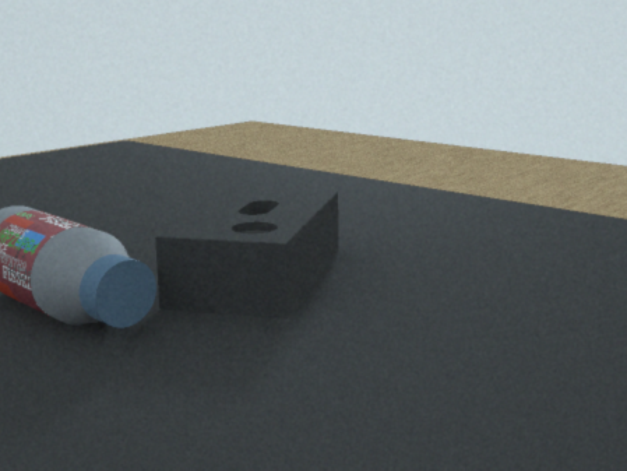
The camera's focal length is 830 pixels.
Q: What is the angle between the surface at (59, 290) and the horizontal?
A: Approx. 87 deg
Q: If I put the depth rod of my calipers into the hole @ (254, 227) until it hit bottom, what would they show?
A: Approx. 0.4 centimeters
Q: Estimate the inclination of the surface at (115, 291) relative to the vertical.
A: Approx. 0 deg
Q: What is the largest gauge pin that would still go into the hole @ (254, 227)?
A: Approx. 2.3 centimeters
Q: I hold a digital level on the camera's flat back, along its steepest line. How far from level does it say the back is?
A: Approx. 75 deg
